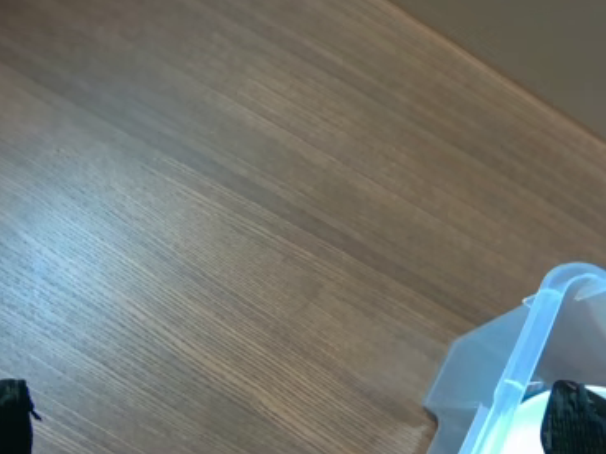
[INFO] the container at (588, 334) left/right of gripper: right
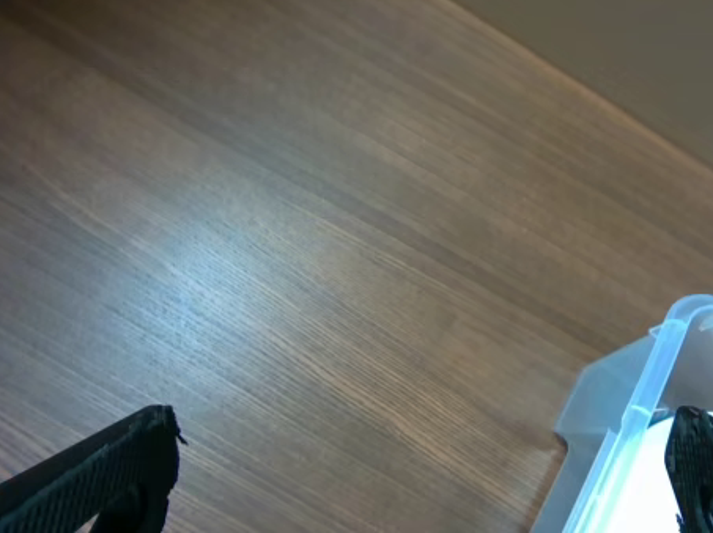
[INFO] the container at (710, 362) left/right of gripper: right
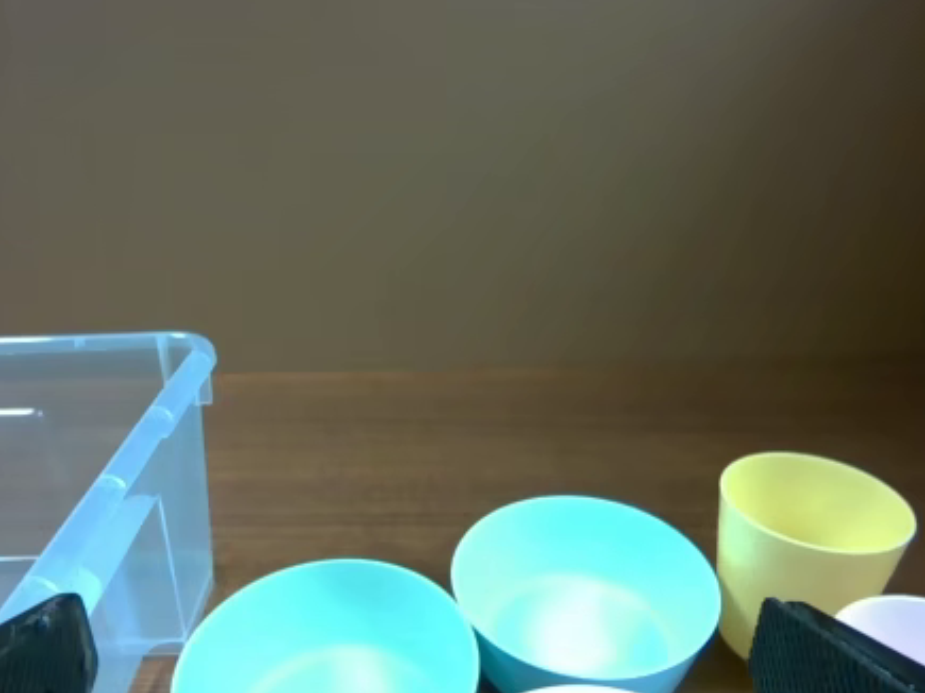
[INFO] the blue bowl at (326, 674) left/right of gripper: left
